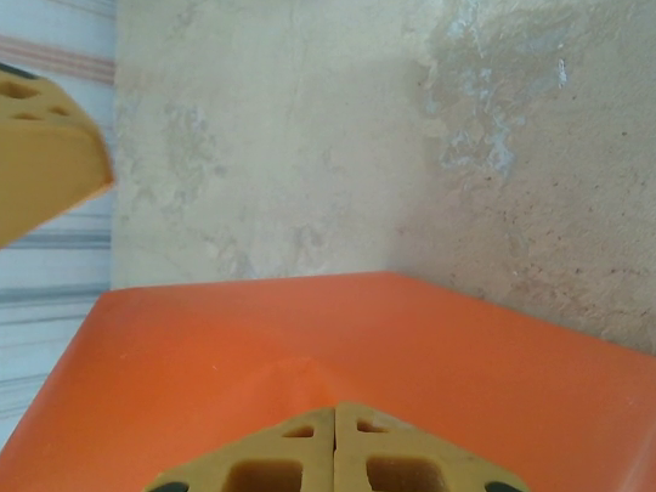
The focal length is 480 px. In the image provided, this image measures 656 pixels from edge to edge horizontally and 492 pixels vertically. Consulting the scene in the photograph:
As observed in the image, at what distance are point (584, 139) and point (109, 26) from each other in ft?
2.101

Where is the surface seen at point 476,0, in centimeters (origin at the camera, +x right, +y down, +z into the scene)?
(7.4, -12.2, 23.8)

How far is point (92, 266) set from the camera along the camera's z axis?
656mm

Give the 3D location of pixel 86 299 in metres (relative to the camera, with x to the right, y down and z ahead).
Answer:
(-0.330, 0.073, 0.655)

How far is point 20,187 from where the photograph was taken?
0.355ft

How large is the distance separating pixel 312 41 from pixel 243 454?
310 mm

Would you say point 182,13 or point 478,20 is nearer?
point 478,20

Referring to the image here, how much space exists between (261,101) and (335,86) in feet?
0.275

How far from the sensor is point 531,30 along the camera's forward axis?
218 mm

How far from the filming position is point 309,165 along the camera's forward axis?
13.17 inches

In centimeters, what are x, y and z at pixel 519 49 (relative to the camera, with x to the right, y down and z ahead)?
(8.9, -9.2, 22.2)

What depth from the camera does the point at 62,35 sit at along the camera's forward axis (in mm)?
607

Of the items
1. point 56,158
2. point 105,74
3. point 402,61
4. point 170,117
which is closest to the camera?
point 56,158

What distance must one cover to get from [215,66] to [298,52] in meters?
0.118

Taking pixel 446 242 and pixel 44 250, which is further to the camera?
pixel 44 250

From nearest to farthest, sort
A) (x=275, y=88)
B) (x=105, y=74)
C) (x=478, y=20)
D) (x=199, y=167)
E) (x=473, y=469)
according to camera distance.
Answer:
(x=473, y=469) → (x=478, y=20) → (x=275, y=88) → (x=199, y=167) → (x=105, y=74)

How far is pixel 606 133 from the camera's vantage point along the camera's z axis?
7.66 inches

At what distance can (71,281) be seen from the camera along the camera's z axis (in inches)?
25.20

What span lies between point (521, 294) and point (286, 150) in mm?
202

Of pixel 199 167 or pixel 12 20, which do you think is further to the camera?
pixel 12 20

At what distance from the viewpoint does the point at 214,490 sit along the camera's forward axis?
62mm

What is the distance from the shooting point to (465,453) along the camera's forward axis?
71mm

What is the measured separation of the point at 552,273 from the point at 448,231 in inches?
2.27
